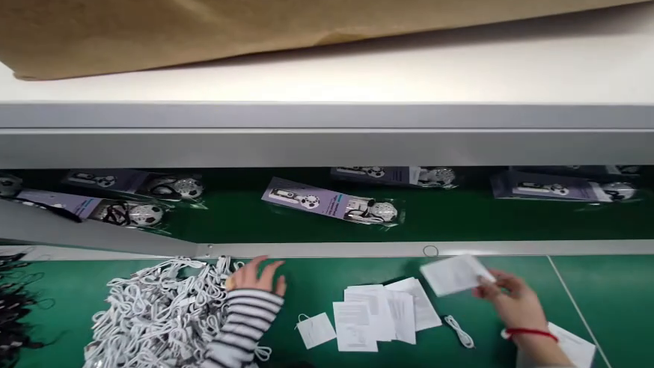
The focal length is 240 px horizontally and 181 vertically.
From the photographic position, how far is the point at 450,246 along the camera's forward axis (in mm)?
576

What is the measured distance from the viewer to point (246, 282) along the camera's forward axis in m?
0.392

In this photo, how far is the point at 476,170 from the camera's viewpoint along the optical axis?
624 mm

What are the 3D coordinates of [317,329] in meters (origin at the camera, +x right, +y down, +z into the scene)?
(-0.021, 0.372, 0.470)

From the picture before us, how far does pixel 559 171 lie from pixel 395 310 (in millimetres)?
620

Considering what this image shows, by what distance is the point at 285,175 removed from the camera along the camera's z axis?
58.7cm

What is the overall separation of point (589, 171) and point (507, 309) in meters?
0.582

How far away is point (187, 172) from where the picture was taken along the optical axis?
1.955 feet

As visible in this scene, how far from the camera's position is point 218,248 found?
53.1 cm

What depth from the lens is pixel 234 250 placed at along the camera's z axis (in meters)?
0.527

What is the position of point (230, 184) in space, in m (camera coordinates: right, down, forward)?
(-0.259, 0.000, 0.604)

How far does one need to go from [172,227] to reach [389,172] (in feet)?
2.031

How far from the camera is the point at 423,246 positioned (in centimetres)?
57.0

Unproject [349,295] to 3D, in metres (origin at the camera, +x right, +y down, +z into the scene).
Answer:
(0.043, 0.302, 0.500)

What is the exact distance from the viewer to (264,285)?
1.273ft
